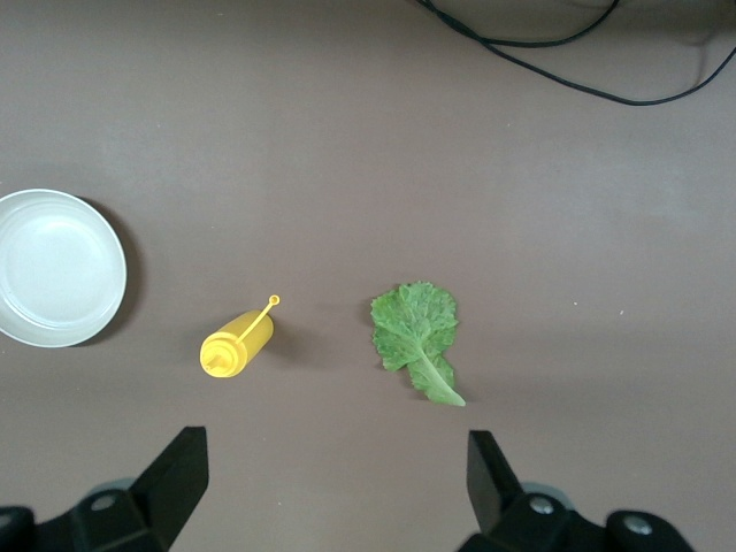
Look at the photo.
> Check: pixel (350, 511) nearer than 30 cm to camera? Answer yes or no.
No
> Check: pixel (685, 208) nearer than 140 cm to camera? Answer yes or no.
Yes
> Check: pixel (616, 385) nearer than 100 cm to camera? Answer yes or no.
Yes
> Check: pixel (485, 40) nearer than 35 cm to camera? Answer yes or no.
No
> Check: pixel (508, 359) nearer than 29 cm to camera? Answer yes or no.
No
